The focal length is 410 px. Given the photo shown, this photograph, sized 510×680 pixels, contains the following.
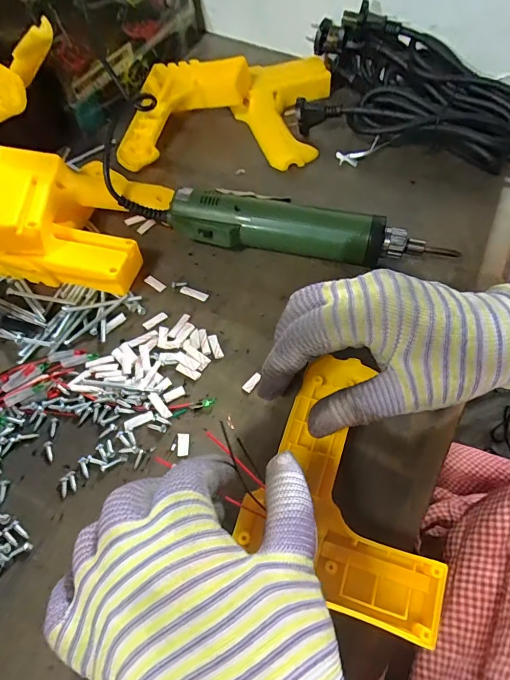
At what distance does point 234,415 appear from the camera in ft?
0.96

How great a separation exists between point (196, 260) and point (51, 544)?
0.25m

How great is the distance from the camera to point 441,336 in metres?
0.20

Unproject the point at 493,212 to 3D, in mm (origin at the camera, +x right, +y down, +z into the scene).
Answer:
(228, -120, 392)

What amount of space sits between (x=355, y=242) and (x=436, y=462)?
0.619 ft

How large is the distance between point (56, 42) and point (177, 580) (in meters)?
0.48

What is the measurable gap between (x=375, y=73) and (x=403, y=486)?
46.6 cm

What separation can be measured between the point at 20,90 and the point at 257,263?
0.24m

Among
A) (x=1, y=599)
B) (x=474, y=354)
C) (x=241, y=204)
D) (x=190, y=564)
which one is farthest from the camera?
(x=241, y=204)

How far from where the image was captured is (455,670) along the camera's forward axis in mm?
203

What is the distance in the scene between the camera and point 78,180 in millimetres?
382

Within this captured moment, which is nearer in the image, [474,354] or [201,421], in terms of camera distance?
[474,354]

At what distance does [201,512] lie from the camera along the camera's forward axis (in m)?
0.15

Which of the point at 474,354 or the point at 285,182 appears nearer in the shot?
the point at 474,354

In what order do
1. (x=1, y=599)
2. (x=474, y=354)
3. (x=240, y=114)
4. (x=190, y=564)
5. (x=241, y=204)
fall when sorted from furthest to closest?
(x=240, y=114) > (x=241, y=204) > (x=1, y=599) > (x=474, y=354) > (x=190, y=564)

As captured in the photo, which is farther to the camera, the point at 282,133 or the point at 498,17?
the point at 498,17

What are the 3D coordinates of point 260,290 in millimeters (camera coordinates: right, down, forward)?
(5, -42, 363)

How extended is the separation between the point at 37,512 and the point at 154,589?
0.570 feet

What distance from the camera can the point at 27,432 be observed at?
293 millimetres

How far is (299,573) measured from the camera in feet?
0.51

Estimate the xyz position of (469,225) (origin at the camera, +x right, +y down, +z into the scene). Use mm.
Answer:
(204, -108, 390)

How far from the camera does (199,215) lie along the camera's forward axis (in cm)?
36.5

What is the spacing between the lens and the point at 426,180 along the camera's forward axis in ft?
1.40
